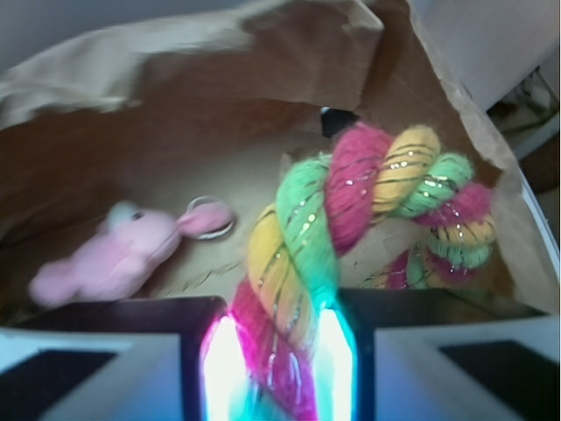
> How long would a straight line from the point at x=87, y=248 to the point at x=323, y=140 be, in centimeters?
Approximately 17.3 cm
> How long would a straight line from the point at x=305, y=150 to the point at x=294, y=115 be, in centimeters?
Approximately 2.7 cm
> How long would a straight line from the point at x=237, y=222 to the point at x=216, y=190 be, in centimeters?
Approximately 2.9 cm
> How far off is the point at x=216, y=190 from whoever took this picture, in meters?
Approximately 0.210 m
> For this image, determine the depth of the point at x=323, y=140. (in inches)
Approximately 8.7 in
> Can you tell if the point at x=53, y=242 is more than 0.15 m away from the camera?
Yes
